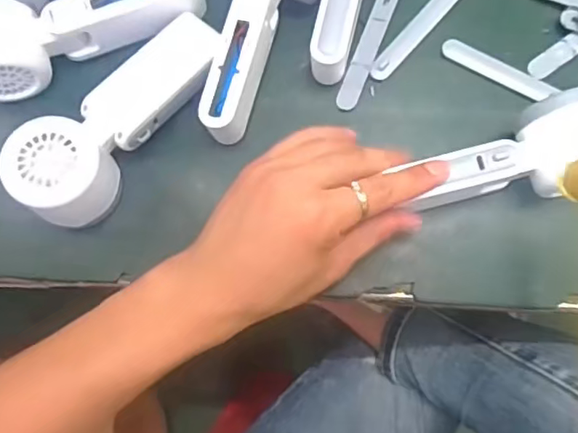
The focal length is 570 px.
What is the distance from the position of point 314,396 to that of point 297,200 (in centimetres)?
27.6

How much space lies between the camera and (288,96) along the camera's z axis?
0.403 meters

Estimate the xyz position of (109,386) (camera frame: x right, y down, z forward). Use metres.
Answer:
(-0.095, 0.090, 0.304)

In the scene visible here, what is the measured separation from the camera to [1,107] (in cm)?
42.4

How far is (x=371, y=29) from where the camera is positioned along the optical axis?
1.323 ft

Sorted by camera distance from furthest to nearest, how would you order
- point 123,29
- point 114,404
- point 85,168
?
point 123,29 > point 85,168 > point 114,404

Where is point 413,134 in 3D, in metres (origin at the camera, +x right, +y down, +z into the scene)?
(0.088, -0.058, 0.401)

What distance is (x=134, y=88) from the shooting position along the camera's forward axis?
38.3 cm

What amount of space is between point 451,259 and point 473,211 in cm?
3.6

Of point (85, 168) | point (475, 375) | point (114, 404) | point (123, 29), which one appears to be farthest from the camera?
point (475, 375)

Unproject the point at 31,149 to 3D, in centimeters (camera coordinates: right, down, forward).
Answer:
(-15.4, -4.0, 35.3)

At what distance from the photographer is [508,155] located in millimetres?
331

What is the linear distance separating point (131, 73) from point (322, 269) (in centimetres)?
18.6

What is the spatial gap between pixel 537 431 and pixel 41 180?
378 millimetres

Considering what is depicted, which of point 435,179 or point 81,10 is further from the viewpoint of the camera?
point 81,10

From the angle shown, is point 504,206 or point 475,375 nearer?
point 504,206

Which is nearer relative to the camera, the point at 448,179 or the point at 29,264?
the point at 448,179

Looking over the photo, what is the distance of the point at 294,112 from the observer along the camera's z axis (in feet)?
1.319

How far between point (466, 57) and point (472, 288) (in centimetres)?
16.1

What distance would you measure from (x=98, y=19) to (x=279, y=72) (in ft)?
0.405

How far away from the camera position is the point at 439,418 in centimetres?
52.2

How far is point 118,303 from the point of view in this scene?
0.323 metres

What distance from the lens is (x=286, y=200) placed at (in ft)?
0.992
